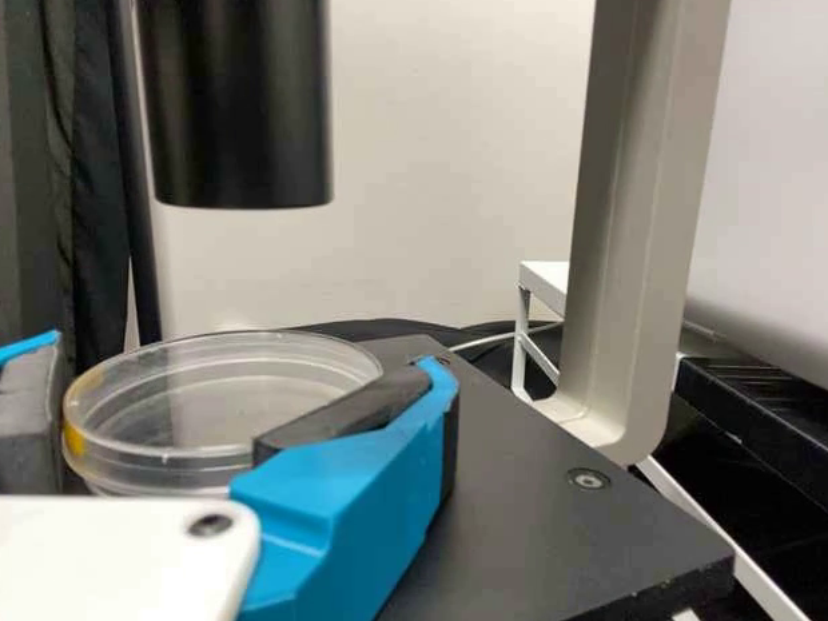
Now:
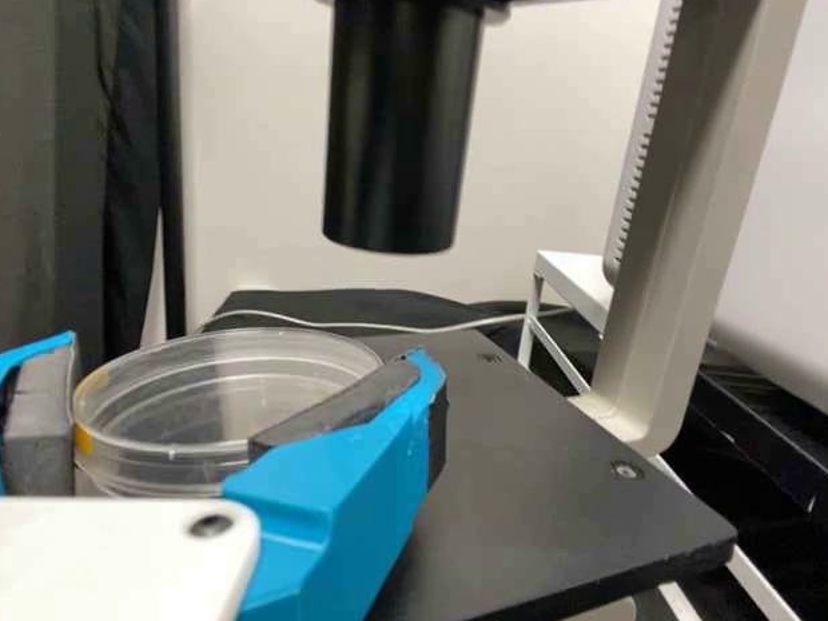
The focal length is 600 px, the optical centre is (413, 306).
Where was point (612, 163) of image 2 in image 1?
hidden
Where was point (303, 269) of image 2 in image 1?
[284, 305]
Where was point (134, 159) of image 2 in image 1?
[99, 205]
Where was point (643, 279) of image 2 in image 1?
[599, 246]
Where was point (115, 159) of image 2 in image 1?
[80, 207]
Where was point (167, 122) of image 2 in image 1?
[131, 165]
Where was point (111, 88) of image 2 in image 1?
[71, 134]
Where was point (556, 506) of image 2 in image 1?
[489, 538]
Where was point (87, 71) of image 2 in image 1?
[44, 119]
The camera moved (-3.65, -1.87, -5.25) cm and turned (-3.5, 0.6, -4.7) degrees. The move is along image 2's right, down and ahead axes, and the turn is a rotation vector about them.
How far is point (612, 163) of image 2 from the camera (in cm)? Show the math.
Match in image 1: hidden, so can't triangulate
Depth by eye ~ 122.3 cm
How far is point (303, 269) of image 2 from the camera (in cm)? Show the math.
Match in image 1: (284, 305)
Lens distortion: small
Corrected for the turn = (284, 305) rotated by (3.5, -0.6, 4.7) degrees = (279, 257)
Disparity in x = 279 - 303 = -24 px
Pixels from centre = 279 - 413 = -134 px
Depth = (focal length * move right - pixels from centre * move ahead) / disparity = (600 * (-3.65) - (-134) * (-5.25)) / (-24) = (-2190 - 703.5) / (-24) = -2893.5 / (-24) = 120.6 cm
